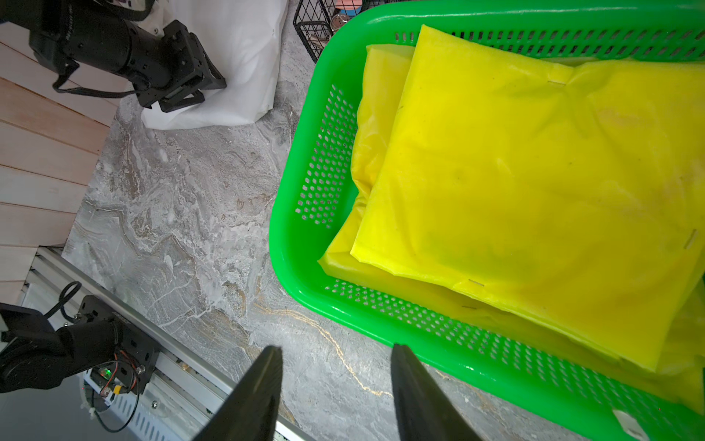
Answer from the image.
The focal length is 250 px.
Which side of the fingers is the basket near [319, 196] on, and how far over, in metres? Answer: Maybe 0.026 metres left.
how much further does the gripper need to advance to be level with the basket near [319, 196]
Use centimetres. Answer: Something like 18.0 centimetres.
